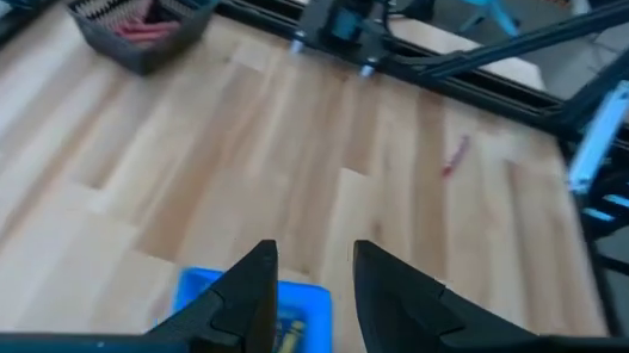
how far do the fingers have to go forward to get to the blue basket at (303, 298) Estimated 16.0 centimetres.
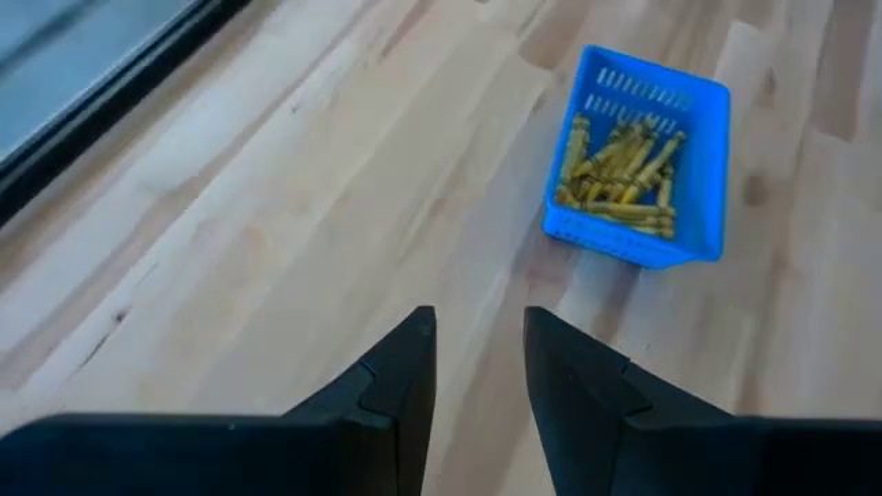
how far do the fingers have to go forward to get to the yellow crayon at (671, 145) Estimated 27.0 centimetres.
